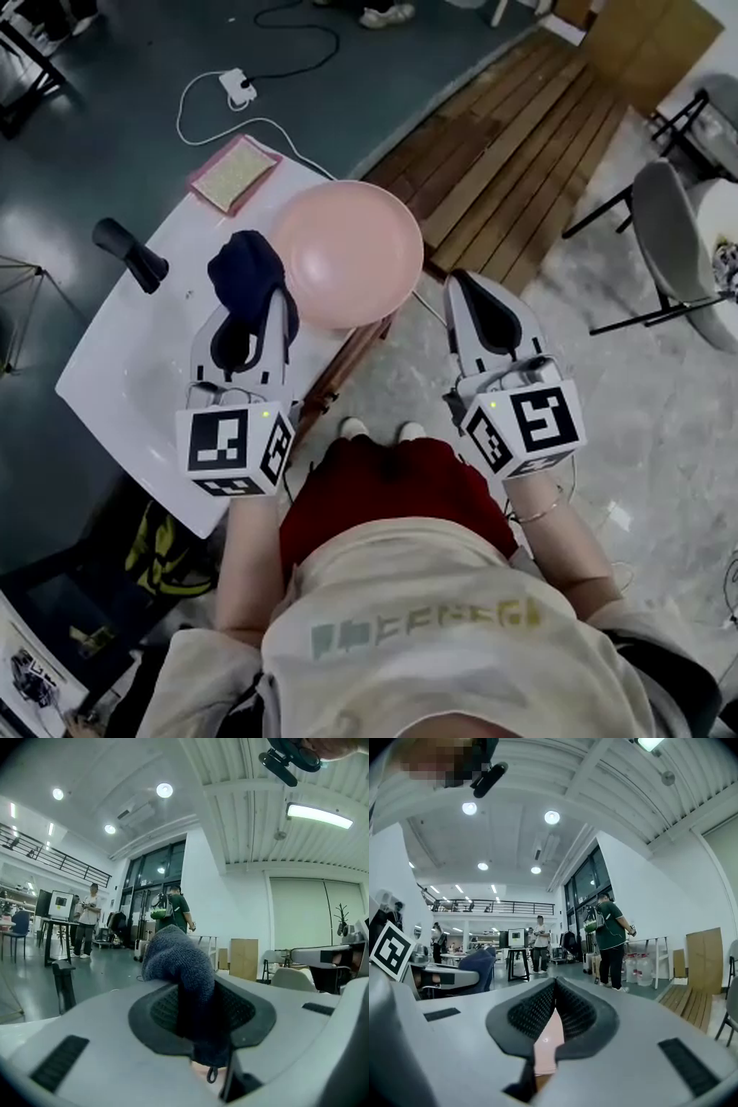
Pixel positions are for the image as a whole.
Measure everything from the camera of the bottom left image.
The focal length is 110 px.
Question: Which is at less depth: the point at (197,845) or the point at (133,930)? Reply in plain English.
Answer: The point at (197,845) is nearer.

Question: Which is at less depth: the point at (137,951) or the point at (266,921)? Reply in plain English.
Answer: The point at (266,921) is nearer.

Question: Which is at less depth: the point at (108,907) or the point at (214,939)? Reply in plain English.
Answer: The point at (214,939) is nearer.

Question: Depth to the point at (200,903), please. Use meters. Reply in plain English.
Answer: Around 2.86 m.

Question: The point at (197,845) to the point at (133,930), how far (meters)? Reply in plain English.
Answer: Straight line: 3.96 m.

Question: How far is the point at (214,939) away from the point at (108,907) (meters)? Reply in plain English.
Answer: I get 5.17 m.

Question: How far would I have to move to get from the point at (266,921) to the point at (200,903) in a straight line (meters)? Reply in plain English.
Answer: 1.70 m

